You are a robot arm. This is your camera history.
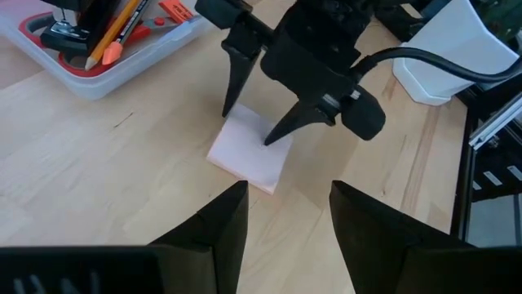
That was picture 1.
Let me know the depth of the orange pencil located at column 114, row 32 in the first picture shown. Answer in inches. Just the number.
9.8
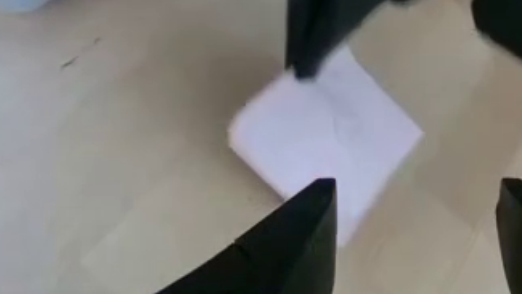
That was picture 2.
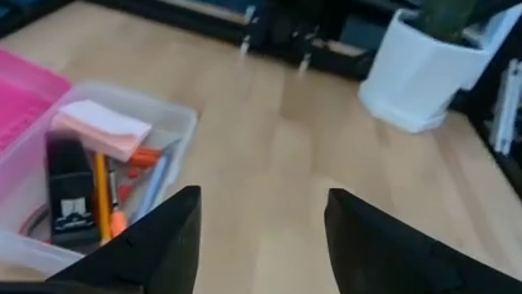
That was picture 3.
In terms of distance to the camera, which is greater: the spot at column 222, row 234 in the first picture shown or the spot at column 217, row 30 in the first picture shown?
spot at column 217, row 30 in the first picture shown
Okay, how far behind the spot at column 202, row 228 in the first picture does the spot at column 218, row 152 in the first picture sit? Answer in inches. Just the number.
8.1
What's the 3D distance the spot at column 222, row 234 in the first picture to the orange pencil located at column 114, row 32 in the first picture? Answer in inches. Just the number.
10.2
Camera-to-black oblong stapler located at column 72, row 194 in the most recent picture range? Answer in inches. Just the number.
11.2
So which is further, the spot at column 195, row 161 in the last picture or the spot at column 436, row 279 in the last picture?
spot at column 195, row 161 in the last picture
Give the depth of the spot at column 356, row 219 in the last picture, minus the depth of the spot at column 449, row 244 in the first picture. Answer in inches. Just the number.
1.1
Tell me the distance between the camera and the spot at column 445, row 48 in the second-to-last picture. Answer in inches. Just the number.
12.9
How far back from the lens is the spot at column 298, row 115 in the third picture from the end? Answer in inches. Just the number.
9.8
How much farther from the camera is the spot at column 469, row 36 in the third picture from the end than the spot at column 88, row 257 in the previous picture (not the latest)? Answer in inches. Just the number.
6.0
